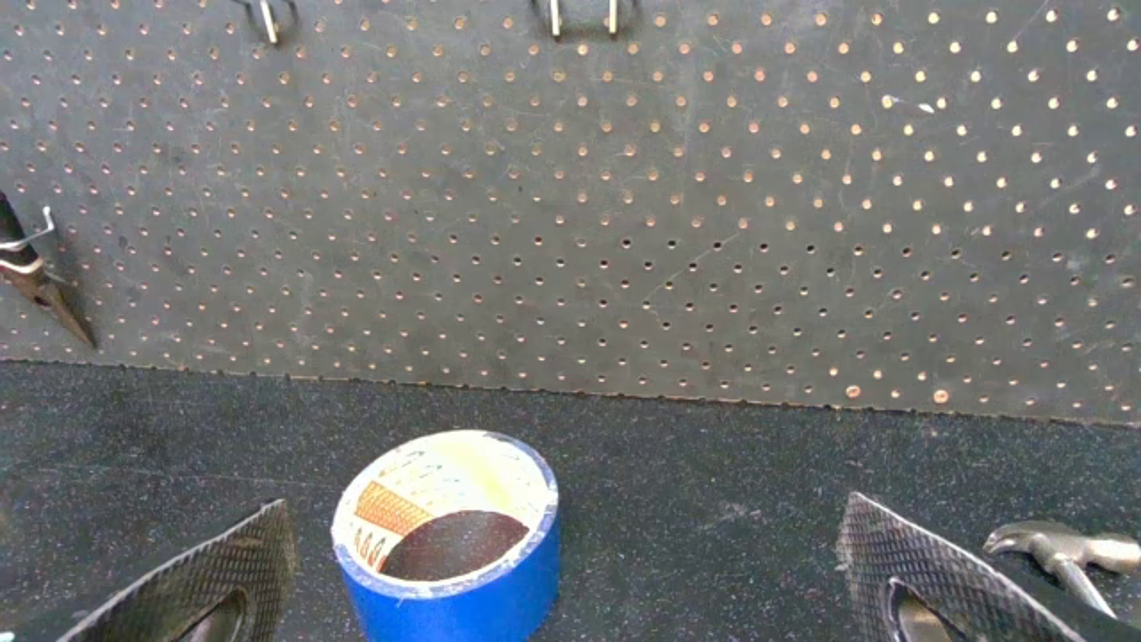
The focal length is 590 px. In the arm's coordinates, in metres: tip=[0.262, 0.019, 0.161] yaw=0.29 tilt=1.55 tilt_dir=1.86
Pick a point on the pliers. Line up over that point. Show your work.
Pliers: at (36, 271)
Where the gripper would land: below the image
Offset right in the image ≈ -0.347 m
Offset up in the image ≈ 0.263 m
Image right, in the arm's axes = (cos(yaw), sin(yaw)) = (cos(0.29), sin(0.29)) = (0.958, 0.286)
Image up, in the arm's axes = (-sin(yaw), cos(yaw)) = (-0.286, 0.958)
Move = offset right · image right + offset up · image up = -0.347 · (0.958, 0.286) + 0.263 · (-0.286, 0.958) = (-0.408, 0.153) m
Goal = tip + move = (0.262, 0.019) + (-0.408, 0.153) = (-0.146, 0.172) m
Length of the move = √((-0.408)² + 0.153²) = 0.436 m
Already lined up (within 0.02 m)? 0.436 ≥ 0.02, so no
